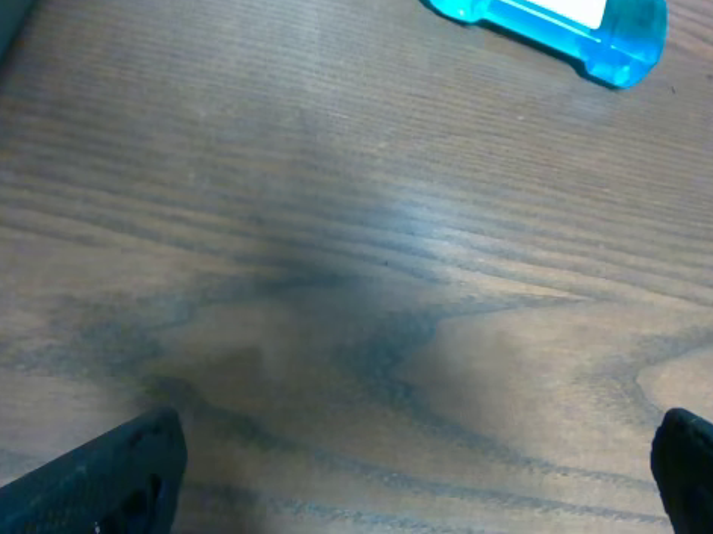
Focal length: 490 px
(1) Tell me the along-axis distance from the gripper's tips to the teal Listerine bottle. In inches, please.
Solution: Approx. 8.2in
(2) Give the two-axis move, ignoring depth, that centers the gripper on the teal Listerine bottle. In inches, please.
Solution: Right: 3.8in / up: 2.8in
